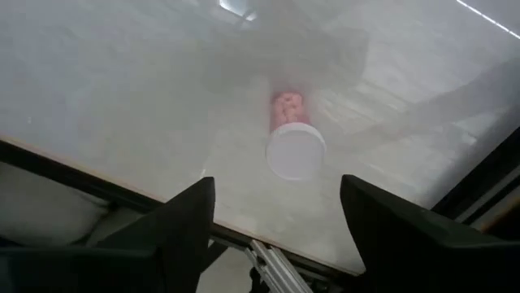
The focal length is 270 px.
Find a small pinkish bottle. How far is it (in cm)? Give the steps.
Position in the image: (290, 131)
Edges: (272, 134), (322, 139)
Span in pixels = √((322 − 272)² + (139 − 134)²) = 50 px
Physical span ≈ 2.3 cm
Distance from the camera = focal length × physical span ÷ span in pixels = 270 × 2.3 ÷ 50 = 12.4 cm
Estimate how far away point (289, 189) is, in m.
0.209
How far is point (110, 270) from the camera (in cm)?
4.2
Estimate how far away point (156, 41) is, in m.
0.162
